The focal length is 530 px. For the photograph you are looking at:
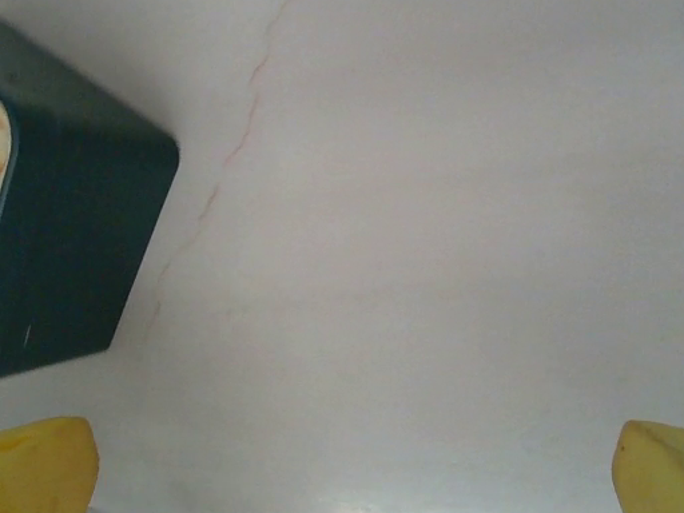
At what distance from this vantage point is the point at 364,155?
196mm

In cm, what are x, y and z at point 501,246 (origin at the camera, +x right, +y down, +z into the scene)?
(5.3, -0.3, 17.4)

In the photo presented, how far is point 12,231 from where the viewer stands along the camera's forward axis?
0.610ft

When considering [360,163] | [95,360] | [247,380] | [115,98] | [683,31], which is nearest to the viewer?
[683,31]

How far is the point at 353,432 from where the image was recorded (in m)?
0.21

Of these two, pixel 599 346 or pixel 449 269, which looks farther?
pixel 449 269

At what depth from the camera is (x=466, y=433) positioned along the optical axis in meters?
0.18

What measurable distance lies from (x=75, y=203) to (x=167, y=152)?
47mm

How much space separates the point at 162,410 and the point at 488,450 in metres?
0.16

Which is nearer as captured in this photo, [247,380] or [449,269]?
[449,269]

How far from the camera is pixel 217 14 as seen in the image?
22.4 centimetres

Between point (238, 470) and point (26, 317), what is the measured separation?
111 mm

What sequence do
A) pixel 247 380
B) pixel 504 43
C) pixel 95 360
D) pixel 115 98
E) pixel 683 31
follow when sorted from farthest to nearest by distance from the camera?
pixel 95 360 > pixel 115 98 > pixel 247 380 > pixel 504 43 > pixel 683 31

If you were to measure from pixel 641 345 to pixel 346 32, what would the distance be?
0.15 meters

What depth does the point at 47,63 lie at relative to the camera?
9.75 inches

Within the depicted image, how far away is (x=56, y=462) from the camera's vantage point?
8.4 cm

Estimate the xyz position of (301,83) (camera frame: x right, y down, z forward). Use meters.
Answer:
(-0.016, -0.068, 0.206)

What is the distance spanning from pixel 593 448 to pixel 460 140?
0.11m

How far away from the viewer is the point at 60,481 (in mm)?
86

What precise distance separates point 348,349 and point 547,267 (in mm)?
80

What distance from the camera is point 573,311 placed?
0.541 ft

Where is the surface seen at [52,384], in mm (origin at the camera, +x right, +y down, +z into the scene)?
(-164, 72, 295)

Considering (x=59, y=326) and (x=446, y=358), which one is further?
(x=59, y=326)
